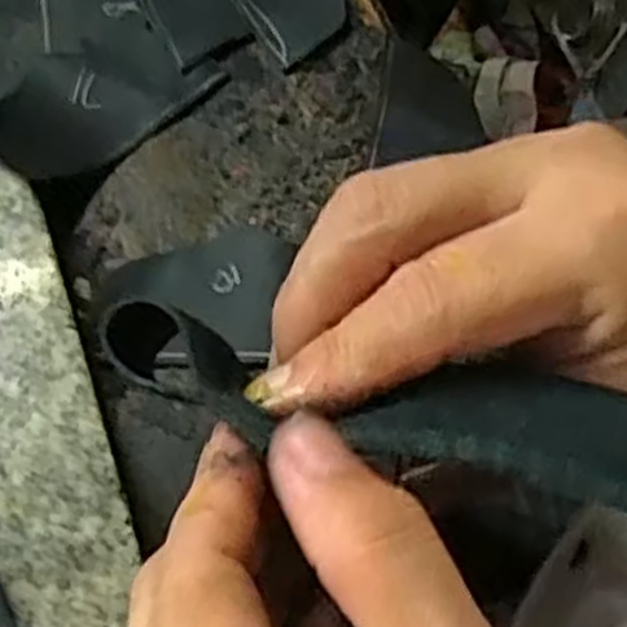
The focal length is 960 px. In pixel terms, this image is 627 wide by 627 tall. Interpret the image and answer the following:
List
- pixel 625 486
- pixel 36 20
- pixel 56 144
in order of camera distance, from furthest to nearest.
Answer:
pixel 36 20 > pixel 56 144 > pixel 625 486

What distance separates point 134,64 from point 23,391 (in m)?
0.13

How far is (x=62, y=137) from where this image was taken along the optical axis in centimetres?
31.3

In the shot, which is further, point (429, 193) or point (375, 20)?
point (375, 20)

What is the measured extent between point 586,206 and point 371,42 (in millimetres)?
181

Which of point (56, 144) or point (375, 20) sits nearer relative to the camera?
point (56, 144)

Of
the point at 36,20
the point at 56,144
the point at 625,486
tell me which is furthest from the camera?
the point at 36,20

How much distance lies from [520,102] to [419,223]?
34.20 inches

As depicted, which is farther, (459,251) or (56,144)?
(56,144)

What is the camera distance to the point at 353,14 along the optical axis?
1.167ft

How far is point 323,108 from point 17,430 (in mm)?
155

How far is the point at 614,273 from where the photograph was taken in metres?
0.19

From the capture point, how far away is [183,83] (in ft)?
1.10

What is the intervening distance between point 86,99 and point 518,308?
19.9 cm

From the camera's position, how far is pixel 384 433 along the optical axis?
19.0cm

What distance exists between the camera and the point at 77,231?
0.31m

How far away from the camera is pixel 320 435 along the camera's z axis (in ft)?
0.58

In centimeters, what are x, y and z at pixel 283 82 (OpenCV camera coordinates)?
(-1.1, -8.2, 34.1)

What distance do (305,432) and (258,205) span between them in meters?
0.15

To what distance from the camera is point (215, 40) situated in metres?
0.34

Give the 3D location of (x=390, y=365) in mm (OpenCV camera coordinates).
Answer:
(15, 10, 192)

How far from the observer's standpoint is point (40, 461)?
0.26m

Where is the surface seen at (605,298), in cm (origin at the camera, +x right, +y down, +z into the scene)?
(5.5, -0.3, 18.8)
